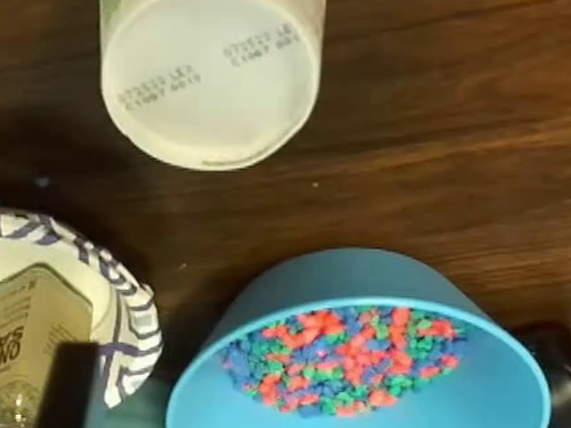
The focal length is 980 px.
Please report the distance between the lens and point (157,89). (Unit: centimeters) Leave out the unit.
27.0
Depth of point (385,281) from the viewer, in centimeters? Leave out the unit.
41.4
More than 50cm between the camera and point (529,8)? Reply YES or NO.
NO
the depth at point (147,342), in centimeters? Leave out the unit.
45.3
